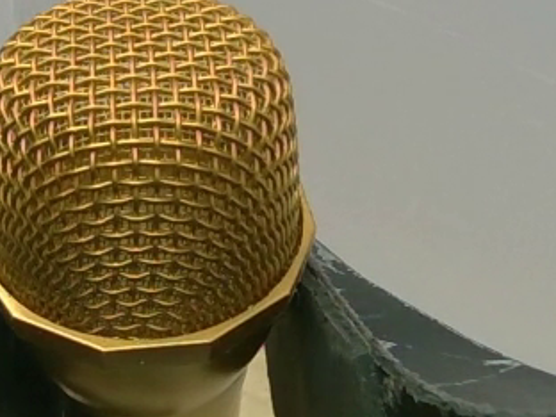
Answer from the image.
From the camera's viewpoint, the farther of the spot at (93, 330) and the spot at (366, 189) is the spot at (366, 189).
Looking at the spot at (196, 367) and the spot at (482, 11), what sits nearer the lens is the spot at (196, 367).
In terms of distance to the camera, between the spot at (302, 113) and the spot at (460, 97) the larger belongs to the spot at (302, 113).
